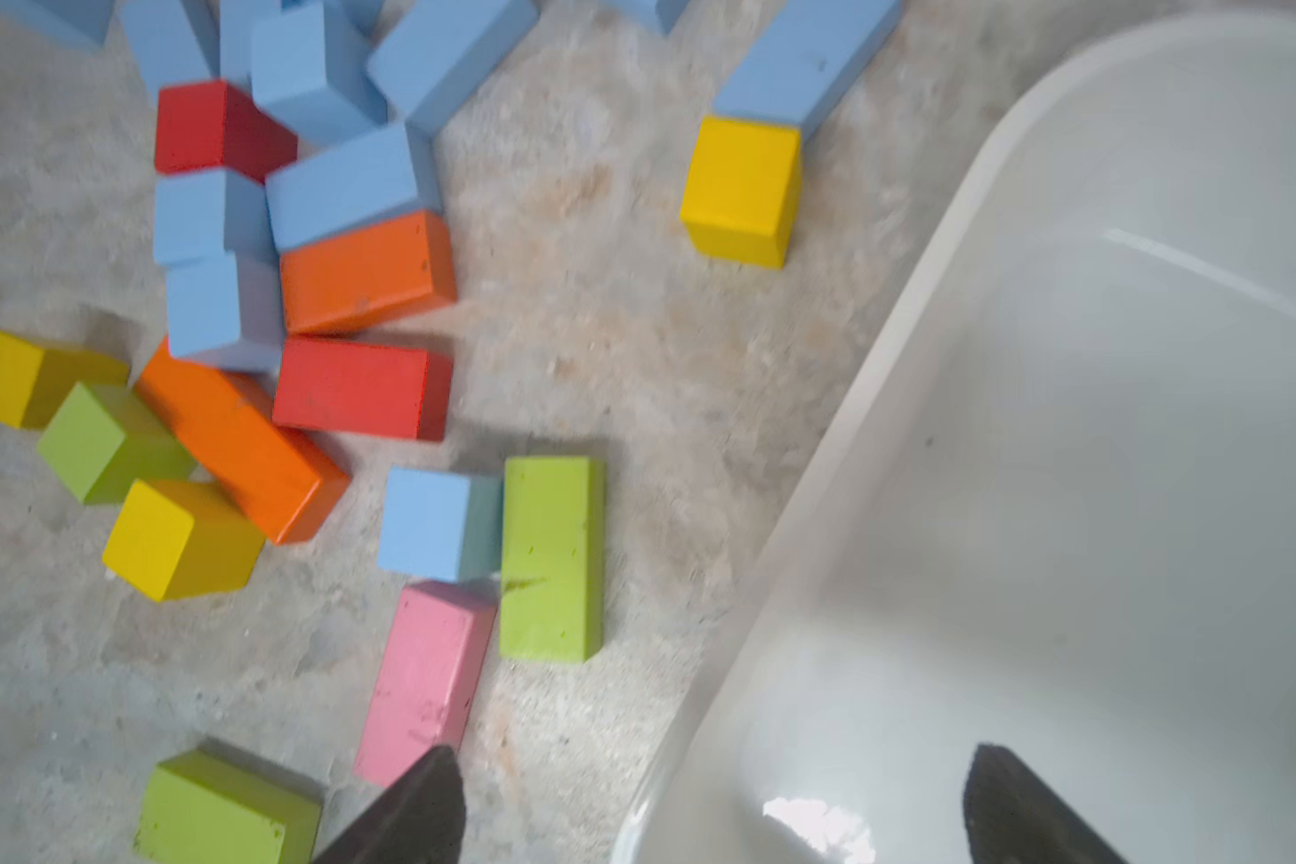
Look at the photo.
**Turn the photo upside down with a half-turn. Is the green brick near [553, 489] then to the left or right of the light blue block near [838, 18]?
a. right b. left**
a

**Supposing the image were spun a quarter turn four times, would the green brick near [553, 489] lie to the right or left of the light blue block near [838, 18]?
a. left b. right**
a

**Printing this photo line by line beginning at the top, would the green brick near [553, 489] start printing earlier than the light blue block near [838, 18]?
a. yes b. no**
b

